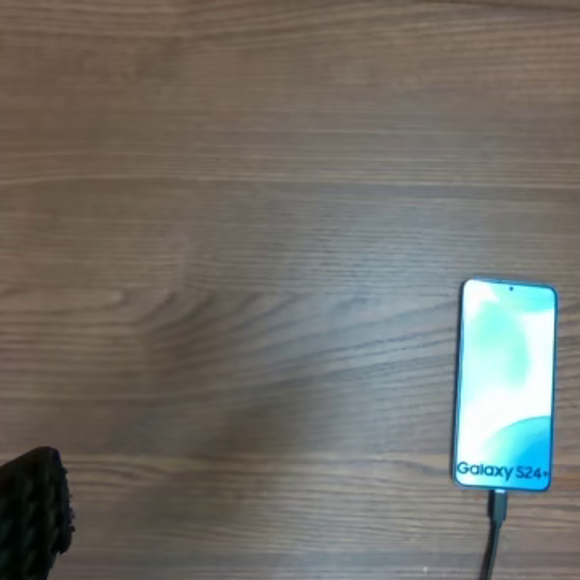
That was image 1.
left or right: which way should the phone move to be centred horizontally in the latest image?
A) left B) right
A
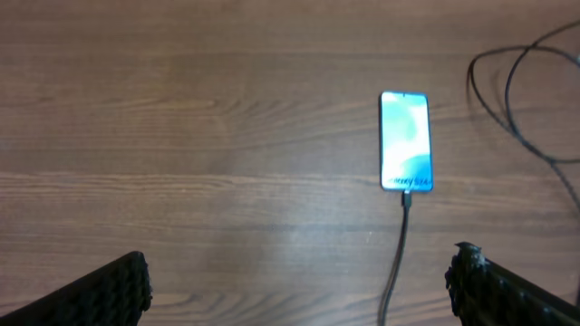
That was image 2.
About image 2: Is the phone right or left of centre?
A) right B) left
A
